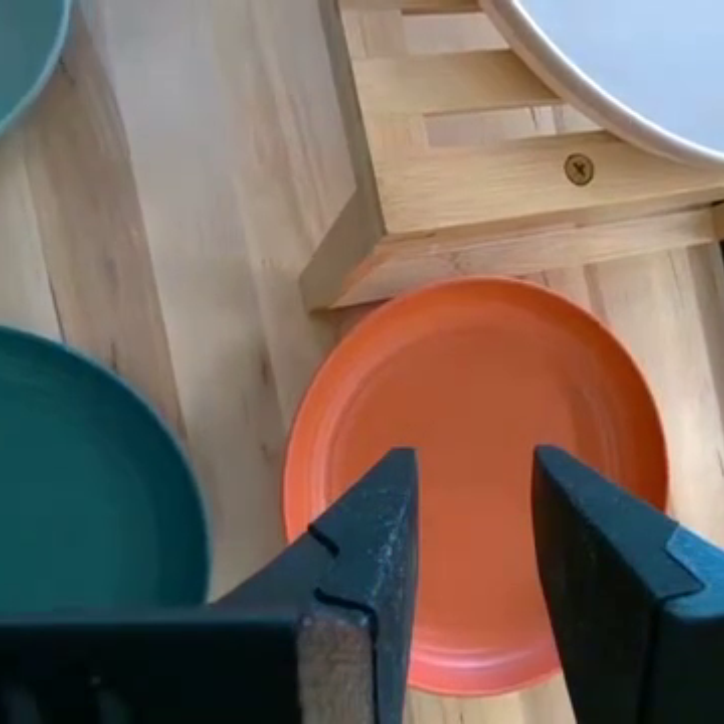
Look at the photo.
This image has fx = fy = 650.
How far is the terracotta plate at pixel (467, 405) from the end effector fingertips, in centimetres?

22.2

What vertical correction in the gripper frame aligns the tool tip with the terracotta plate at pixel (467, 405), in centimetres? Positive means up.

-8.1

